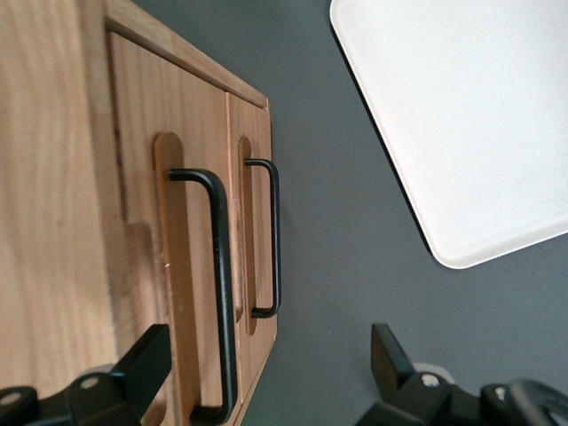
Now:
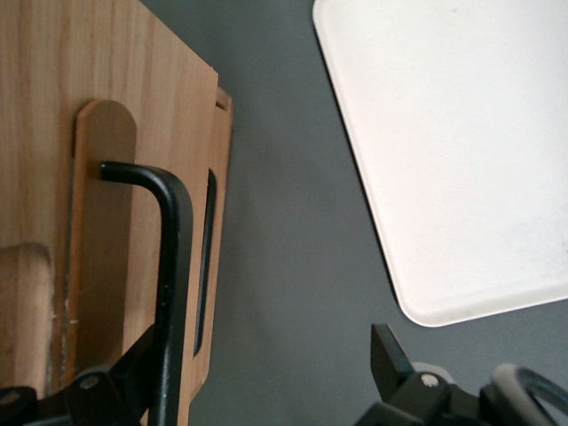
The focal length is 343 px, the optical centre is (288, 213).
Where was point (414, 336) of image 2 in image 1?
[447, 279]
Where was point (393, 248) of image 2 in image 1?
[421, 206]
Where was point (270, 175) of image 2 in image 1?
[308, 159]
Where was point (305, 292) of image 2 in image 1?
[350, 253]
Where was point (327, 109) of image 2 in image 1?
[351, 96]
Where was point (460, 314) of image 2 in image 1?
[485, 255]
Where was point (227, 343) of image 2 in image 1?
[289, 304]
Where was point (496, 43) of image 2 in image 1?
[492, 18]
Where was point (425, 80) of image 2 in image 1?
[433, 59]
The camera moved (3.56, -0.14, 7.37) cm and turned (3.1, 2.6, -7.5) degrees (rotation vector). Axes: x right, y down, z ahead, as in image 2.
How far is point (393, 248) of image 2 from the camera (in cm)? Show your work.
Match in image 1: (421, 206)
Lens distortion: small
Corrected for the turn = (421, 206) rotated by (-3.1, -2.6, 7.5) degrees = (402, 241)
Parallax in x = 402 − 393 = 9 px, too small to triangulate
Estimated depth ≈ 38.2 cm
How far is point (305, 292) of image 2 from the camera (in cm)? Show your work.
Match in image 1: (350, 253)
Lens distortion: small
Corrected for the turn = (350, 253) rotated by (-3.1, -2.6, 7.5) degrees = (328, 278)
Parallax in x = 328 − 305 = 23 px
Pixels from centre = 328 − 288 = 40 px
Depth = (focal length × move right − pixels from centre × move ahead) / parallax = (343 × 3.56 − 40 × 7.37) / 23 = (1221.08 − 294.8) / 23 = 926.28 / 23 = 40.3 cm
